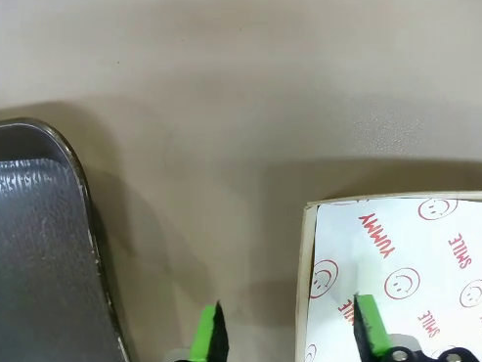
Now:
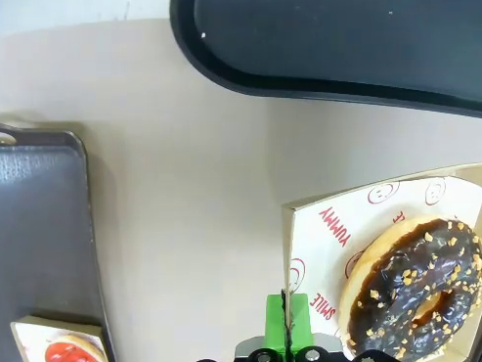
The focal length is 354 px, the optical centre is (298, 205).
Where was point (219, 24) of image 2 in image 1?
out of view
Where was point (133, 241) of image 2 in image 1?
hidden
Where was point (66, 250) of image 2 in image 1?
[79, 360]
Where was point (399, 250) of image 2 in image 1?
moved
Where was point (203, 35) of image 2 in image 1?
out of view
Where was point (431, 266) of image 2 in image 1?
out of view
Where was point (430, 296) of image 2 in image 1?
out of view
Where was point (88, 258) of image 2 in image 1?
out of view
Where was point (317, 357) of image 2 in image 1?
on the gripper
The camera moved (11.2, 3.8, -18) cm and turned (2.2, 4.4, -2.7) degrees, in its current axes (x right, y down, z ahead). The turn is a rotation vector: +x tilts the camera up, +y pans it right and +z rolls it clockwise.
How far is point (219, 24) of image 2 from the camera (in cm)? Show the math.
Match in image 1: out of view, so can't triangulate
Estimated depth ≈ 28.8 cm
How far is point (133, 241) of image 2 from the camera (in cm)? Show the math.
Match in image 1: hidden, so can't triangulate
Estimated depth ≈ 33.8 cm
